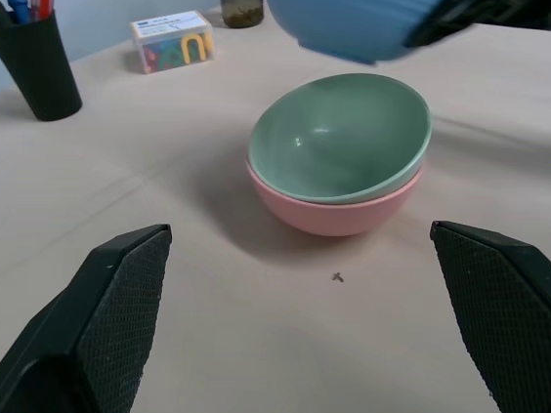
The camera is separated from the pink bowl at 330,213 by 25 centimeters.
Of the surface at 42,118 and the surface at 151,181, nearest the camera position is the surface at 151,181.
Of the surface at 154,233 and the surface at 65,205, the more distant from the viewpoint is the surface at 65,205.
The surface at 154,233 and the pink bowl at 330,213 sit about 17 centimeters from each other.
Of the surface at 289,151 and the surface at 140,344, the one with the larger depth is the surface at 289,151.
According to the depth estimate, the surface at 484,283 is 8 centimeters from the camera.
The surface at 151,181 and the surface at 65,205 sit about 8 centimeters from each other.
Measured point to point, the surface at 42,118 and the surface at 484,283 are 57 centimeters apart.
